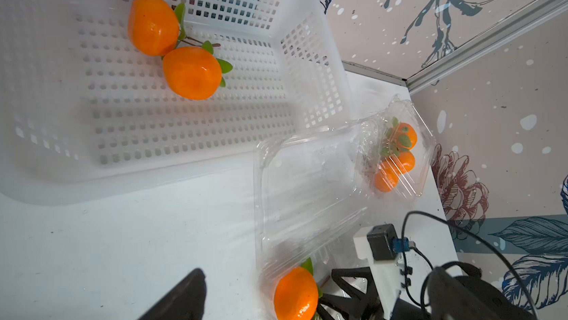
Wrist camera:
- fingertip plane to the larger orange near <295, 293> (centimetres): 10.7
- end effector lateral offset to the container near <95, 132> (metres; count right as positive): -0.234
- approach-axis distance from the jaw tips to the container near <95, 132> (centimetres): 16.0
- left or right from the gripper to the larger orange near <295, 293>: left
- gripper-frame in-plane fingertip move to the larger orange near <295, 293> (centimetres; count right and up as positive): [-2.4, -17.8]
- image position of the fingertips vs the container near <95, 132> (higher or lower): lower
